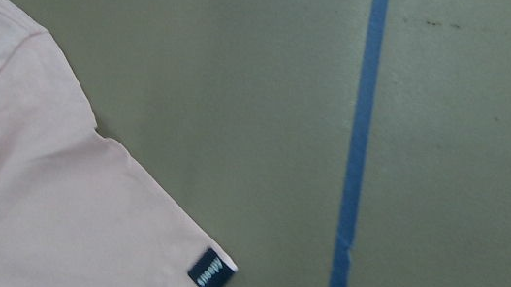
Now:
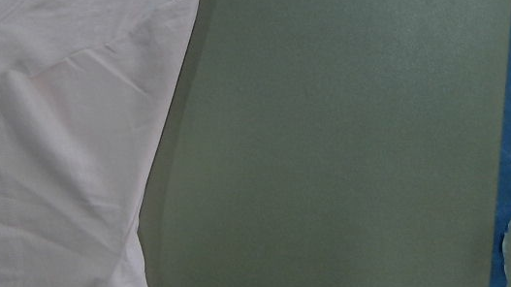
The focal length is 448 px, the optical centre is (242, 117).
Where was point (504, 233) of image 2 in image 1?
out of view
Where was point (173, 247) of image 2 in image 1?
out of view
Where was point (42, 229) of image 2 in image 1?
out of view
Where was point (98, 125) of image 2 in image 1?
out of view
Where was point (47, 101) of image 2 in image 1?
out of view
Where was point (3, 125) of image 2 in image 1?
out of view
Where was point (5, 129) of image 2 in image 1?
out of view
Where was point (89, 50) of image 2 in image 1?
out of view
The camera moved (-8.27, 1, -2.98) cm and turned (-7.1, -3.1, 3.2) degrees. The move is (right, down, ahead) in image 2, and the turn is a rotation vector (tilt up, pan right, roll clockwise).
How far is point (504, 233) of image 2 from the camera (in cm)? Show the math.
Same point in image 1: out of view, so can't triangulate
Depth by eye: about 27.0 cm
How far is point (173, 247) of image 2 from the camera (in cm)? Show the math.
Same point in image 1: out of view, so can't triangulate
Depth by eye: about 30.2 cm
